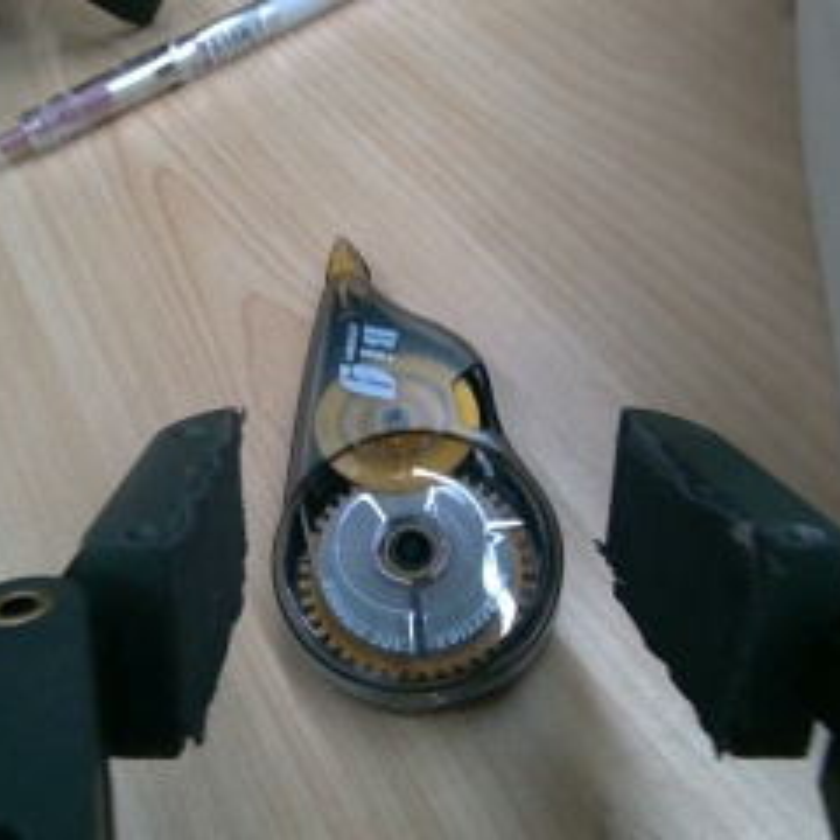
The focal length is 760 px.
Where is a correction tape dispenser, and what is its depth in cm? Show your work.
Pixel: (414, 537)
Opposite edges: (393, 704), (456, 338)
Span in the image = sqrt((456 - 393)^2 + (704 - 338)^2) = 371 px
Physical span ≈ 6.9 cm
Depth = focal length * physical span / span in the image = 760 * 6.9 / 371 = 14.1 cm
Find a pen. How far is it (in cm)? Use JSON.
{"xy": [190, 57], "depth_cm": 22.8}
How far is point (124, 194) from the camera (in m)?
0.209
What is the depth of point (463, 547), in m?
0.129
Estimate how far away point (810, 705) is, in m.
0.073
